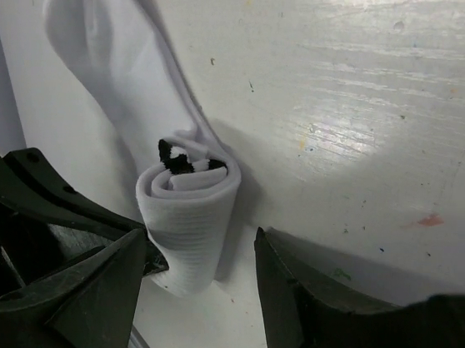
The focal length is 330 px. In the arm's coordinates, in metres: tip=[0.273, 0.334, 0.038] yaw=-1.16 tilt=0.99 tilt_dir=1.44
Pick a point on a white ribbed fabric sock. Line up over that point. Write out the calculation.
White ribbed fabric sock: pixel (107, 41)
Where the gripper would land: (201, 237)
Gap right in the image ≈ -0.105 m
Gap up in the image ≈ 0.084 m
Image right, in the arm's axes = (cos(yaw), sin(yaw)) = (cos(-1.16), sin(-1.16)) = (0.399, -0.917)
Image up, in the arm's axes = (-sin(yaw), cos(yaw)) = (0.917, 0.399)
Move = gap right * image right + gap up * image up = -0.105 * (0.399, -0.917) + 0.084 * (0.917, 0.399) = (0.035, 0.130) m
Goal = tip + move = (0.273, 0.334) + (0.035, 0.130) = (0.308, 0.464) m
Distance to move = sqrt(0.035^2 + 0.130^2) = 0.135 m
Lined up already (within 0.02 m)? 0.135 >= 0.02, so no
